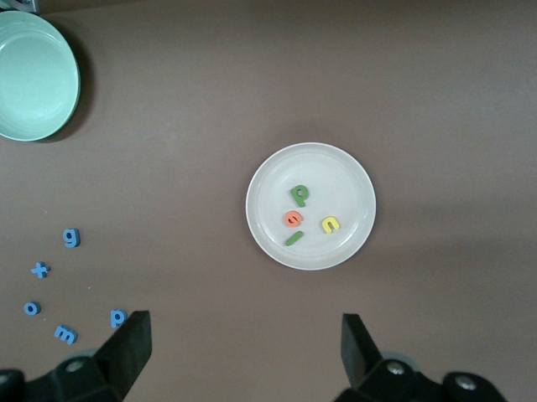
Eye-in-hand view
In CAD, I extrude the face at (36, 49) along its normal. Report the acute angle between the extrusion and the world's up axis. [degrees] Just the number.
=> 2
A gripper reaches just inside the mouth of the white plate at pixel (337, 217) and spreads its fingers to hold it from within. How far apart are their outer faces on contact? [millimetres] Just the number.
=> 188
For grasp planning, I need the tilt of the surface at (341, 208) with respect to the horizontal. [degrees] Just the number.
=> 2
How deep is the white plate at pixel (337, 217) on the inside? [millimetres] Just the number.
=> 19
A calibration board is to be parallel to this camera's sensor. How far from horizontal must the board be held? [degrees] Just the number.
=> 10
